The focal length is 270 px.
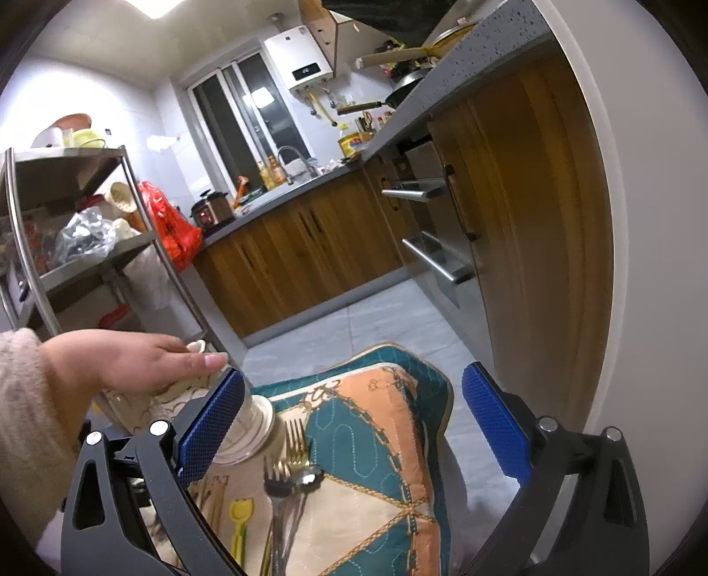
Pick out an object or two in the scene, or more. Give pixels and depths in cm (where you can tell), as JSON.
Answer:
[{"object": "wooden cabinets", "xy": [310, 262], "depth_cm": 160.7}, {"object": "little yellow fork", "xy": [241, 514], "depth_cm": 16.7}, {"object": "dark fork", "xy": [275, 483], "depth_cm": 19.4}, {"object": "gold fork", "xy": [294, 443], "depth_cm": 23.3}, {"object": "fuzzy beige sleeve", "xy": [22, 399]}, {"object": "spoon", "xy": [310, 479], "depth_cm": 18.8}]

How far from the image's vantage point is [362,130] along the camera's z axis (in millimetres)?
1684

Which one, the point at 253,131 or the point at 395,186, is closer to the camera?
the point at 395,186

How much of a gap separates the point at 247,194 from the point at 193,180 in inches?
19.07

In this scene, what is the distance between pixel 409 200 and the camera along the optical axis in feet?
2.749

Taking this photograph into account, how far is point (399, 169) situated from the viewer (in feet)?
2.535

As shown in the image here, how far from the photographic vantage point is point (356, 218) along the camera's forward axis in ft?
5.036

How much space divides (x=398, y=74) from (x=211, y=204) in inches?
57.39

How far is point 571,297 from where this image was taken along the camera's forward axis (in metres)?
0.246

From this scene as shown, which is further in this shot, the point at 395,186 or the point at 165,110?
the point at 165,110

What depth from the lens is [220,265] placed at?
1.563 meters

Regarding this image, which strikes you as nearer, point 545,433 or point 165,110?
point 545,433

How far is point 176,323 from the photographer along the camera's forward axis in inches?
46.75

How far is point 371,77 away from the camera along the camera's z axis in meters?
1.454

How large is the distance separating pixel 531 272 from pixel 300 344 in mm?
1390

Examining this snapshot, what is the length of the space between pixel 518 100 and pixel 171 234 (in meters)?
1.589

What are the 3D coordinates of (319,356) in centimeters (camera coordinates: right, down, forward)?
(-18.1, 32.6, 136.1)

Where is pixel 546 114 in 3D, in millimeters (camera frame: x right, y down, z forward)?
(172, -161, 159)
